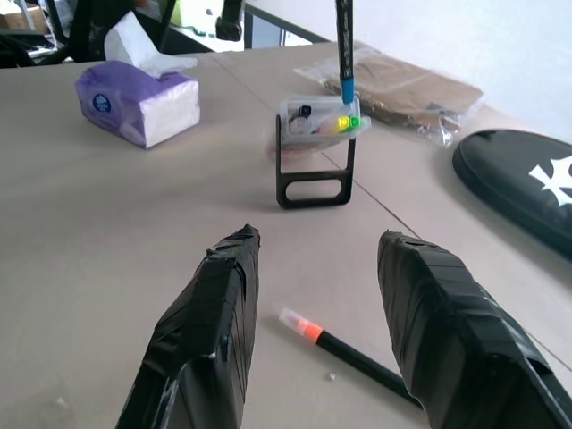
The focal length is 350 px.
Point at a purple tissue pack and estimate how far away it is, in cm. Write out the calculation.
Position in the image: (146, 109)
Edge pixels: (77, 94), (199, 117)
Size in the image = sqrt((199 - 77)^2 + (117 - 94)^2) = 124 px
Real size ≈ 13.4 cm
Distance = focal length * real size / size in the image = 350 * 13.4 / 124 = 37.8 cm
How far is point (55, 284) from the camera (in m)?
0.25
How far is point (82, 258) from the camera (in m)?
0.26
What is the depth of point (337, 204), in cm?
33.7
